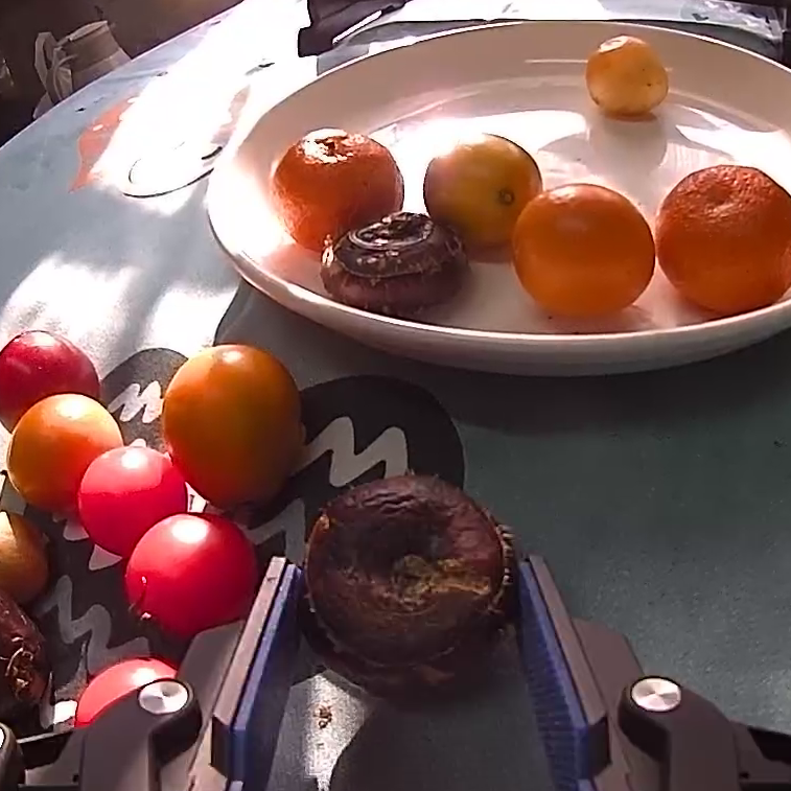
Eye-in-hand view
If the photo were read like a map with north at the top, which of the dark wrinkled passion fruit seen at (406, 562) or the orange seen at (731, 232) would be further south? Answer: The dark wrinkled passion fruit
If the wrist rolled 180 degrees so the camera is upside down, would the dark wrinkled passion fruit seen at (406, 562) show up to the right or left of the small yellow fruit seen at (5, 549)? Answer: Left
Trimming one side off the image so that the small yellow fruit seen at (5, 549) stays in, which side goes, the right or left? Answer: Right
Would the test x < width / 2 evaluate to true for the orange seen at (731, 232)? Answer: No
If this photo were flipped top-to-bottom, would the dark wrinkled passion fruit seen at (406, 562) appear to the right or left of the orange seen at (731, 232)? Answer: Left
